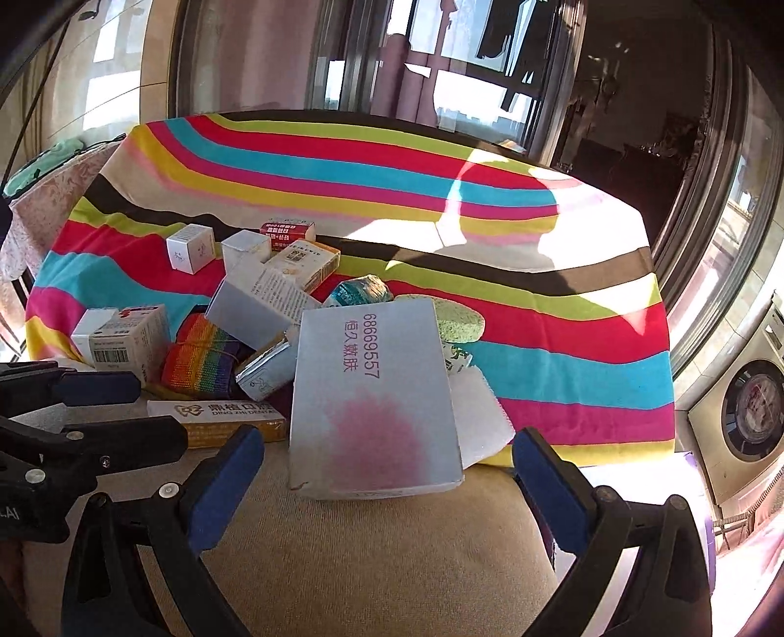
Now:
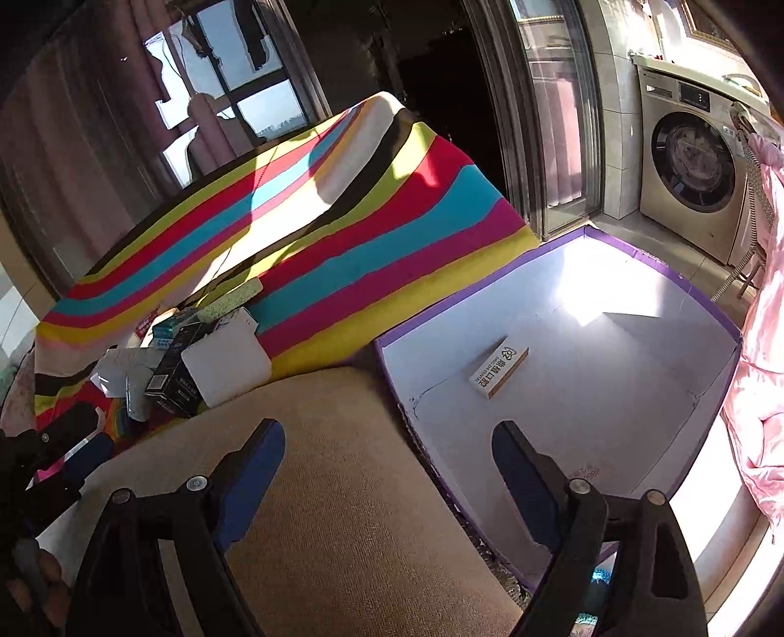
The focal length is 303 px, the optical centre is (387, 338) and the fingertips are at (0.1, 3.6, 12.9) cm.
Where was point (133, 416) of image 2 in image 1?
[243, 385]
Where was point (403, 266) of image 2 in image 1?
[603, 419]
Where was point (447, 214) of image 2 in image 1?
[635, 382]
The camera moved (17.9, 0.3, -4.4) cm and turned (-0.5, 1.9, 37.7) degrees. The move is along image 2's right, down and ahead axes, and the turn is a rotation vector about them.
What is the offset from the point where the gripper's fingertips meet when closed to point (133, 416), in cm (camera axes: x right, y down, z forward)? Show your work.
Match in image 1: (243, 385)
Lens distortion: too large to triangulate
Depth by eye ~ 20.1 cm
Right of the camera ~ -23.8 cm
Down from the camera ~ 7.3 cm
From the fingertips = (right, down, depth) - fingertips = (-23.8, 7.3, 20.1) - (0.1, 3.6, 12.9) = (-23.9, 3.7, 7.2) cm
Between the fingers? no
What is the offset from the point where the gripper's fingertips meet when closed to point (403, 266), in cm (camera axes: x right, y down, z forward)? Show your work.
Match in image 1: (603, 419)
Lens distortion: too large to triangulate
Depth by eye ~ 26.7 cm
Right of the camera ~ 1.4 cm
Down from the camera ~ -6.5 cm
From the fingertips = (right, down, depth) - fingertips = (1.4, -6.5, 26.7) - (0.1, 3.6, 12.9) = (1.3, -10.1, 13.8) cm
Between the fingers? no
